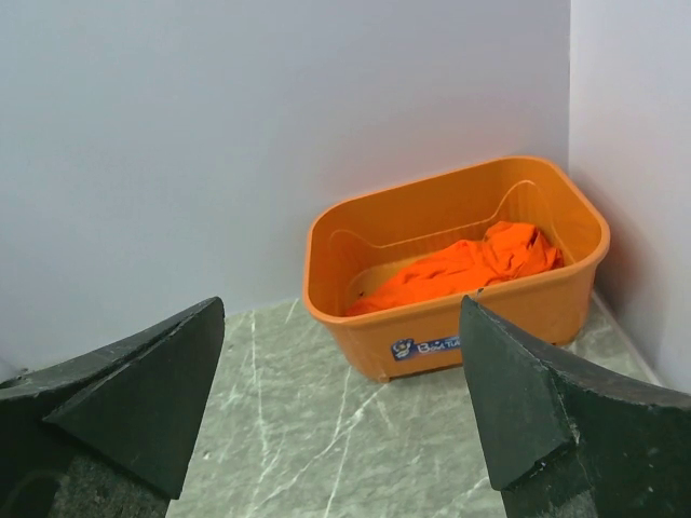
<question>What depth does the camera see the surface at (80,373) at? Reply in plain English.</question>
<answer>Seen from the camera, the surface at (80,373) lies at a depth of 8.2 cm.</answer>
<question>how far away is the surface at (544,128) from the surface at (184,155)
Reply in plain English.</question>
<answer>Straight-line distance, the surface at (184,155) to the surface at (544,128): 55.3 cm.</answer>
<question>For this photo, is the surface at (544,128) or the surface at (395,433) closer to the camera? Reply in plain English.</question>
<answer>Comparing how far the surface at (544,128) and the surface at (395,433) are from the camera, the nearer is the surface at (395,433).</answer>
<question>I'm trying to figure out if the surface at (184,155) or the surface at (259,46) is closer to the camera. Which? Reply in plain English.</question>
<answer>Depth-wise, of the surface at (184,155) and the surface at (259,46), the nearer is the surface at (259,46).</answer>
